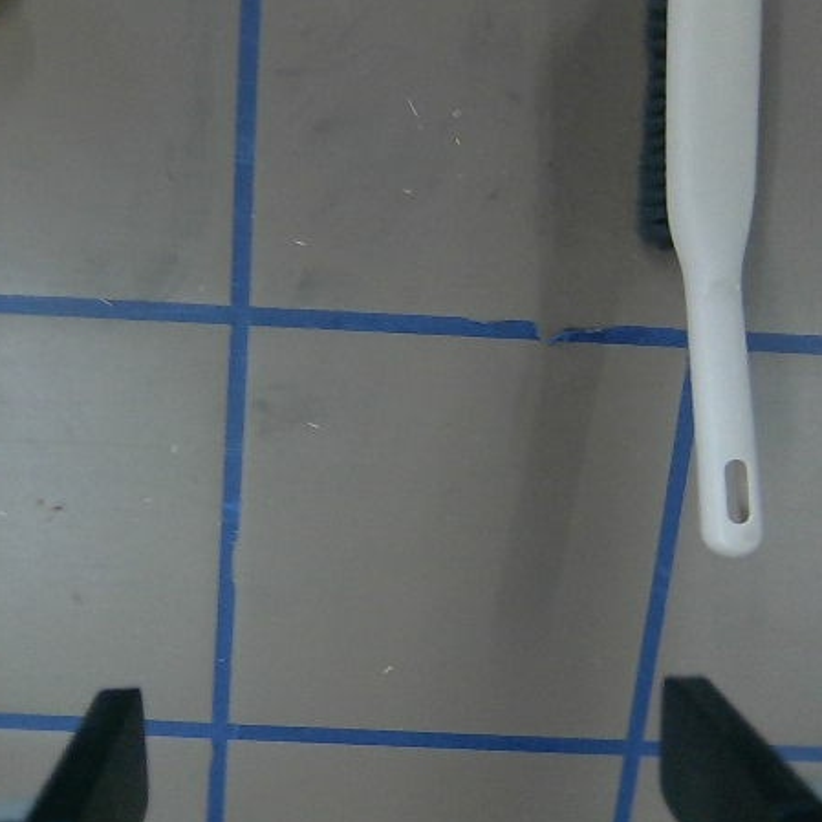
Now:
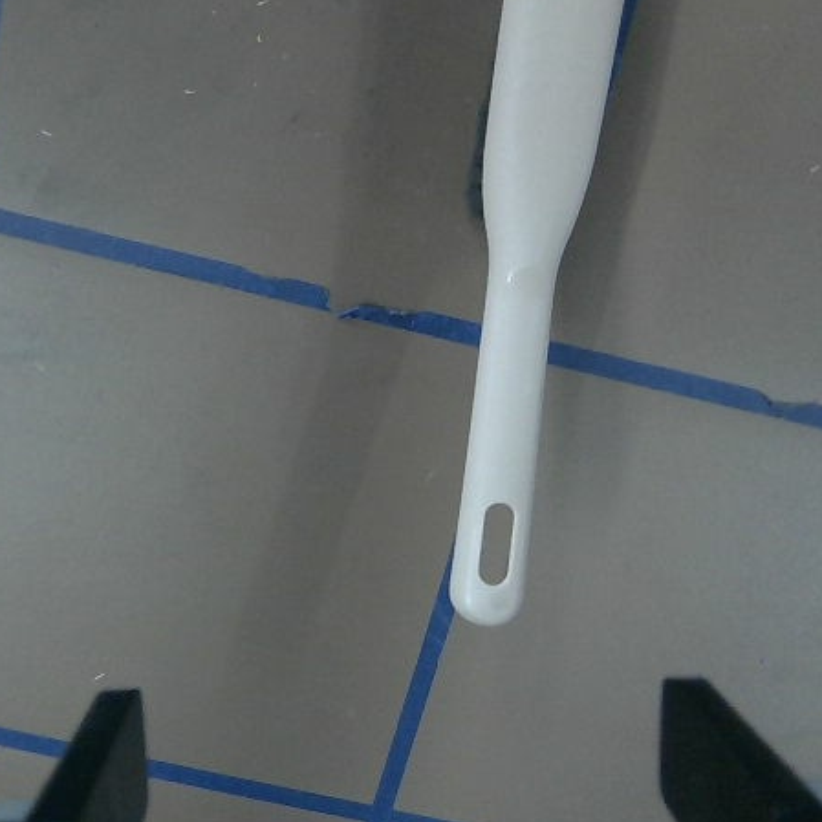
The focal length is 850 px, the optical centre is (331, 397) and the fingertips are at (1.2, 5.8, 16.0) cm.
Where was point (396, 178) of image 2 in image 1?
[579, 228]
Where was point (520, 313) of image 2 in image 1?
[720, 313]
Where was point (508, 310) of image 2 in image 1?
[709, 312]
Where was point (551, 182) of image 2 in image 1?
[728, 208]
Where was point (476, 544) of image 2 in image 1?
[721, 494]
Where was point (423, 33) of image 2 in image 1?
[587, 112]
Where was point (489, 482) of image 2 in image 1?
[722, 444]
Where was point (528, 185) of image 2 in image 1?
[707, 216]
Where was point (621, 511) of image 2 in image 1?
[800, 455]
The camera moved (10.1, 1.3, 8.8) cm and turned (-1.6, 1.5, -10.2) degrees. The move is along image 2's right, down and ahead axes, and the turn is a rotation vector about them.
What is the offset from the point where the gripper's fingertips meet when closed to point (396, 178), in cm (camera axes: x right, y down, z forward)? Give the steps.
Same point in image 1: (579, 228)
Lens distortion: small
Corrected for the turn = (579, 228) rotated by (1.6, -1.5, 10.2) degrees = (584, 249)
Disparity in x = 584 - 396 = 188 px
Pixels from centre = 584 - 331 = 253 px
Depth = (focal length * move right - pixels from centre * move ahead) / disparity = (850 * 10.1 - 253 * 8.8) / 188 = (8585 - 2226.4) / 188 = 6358.6 / 188 = 33.8 cm
Right of the camera = (x - centre x) * depth / focal length = (396 - 331) * 33.8 / 850 = 2.6 cm
Down from the camera = (y - centre y) * depth / focal length = (178 - 397) * 33.8 / 850 = -8.7 cm
From the fingertips = (right, down, depth) - fingertips = (2.6, -8.7, 33.8) - (1.2, 5.8, 16.0) = (1.4, -14.5, 17.8) cm
If I closed now, would that point be between the fingertips? no
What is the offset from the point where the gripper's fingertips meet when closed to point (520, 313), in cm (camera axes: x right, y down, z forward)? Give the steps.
Same point in image 1: (720, 313)
Lens distortion: small
Corrected for the turn = (720, 313) rotated by (1.6, -1.5, 10.2) degrees = (705, 358)
Disparity in x = 705 - 520 = 185 px
Pixels from centre = 705 - 331 = 374 px
Depth = (focal length * move right - pixels from centre * move ahead) / disparity = (850 * 10.1 - 374 * 8.8) / 185 = (8585 - 3291.2) / 185 = 5293.8 / 185 = 28.6 cm
Right of the camera = (x - centre x) * depth / focal length = (520 - 331) * 28.6 / 850 = 6.4 cm
Down from the camera = (y - centre y) * depth / focal length = (313 - 397) * 28.6 / 850 = -2.8 cm
From the fingertips = (right, down, depth) - fingertips = (6.4, -2.8, 28.6) - (1.2, 5.8, 16.0) = (5.2, -8.6, 12.6) cm
If I closed now, would that point be between the fingertips? no
